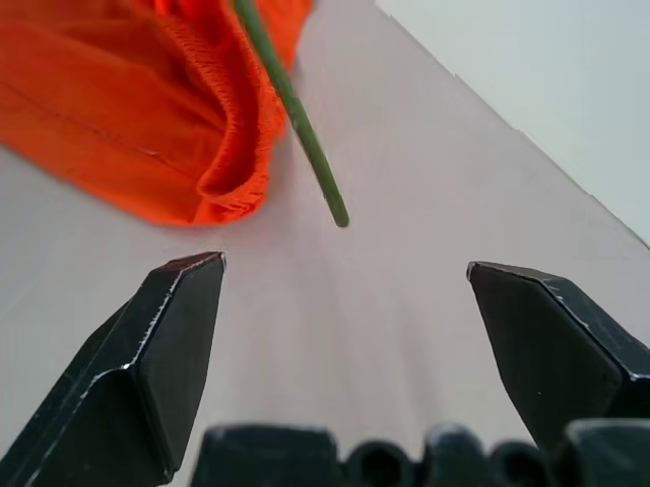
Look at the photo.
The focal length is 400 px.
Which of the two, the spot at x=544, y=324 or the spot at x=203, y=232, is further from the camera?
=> spot at x=203, y=232
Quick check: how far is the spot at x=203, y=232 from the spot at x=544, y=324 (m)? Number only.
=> 0.170
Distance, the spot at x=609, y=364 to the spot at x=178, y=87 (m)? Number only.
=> 0.235
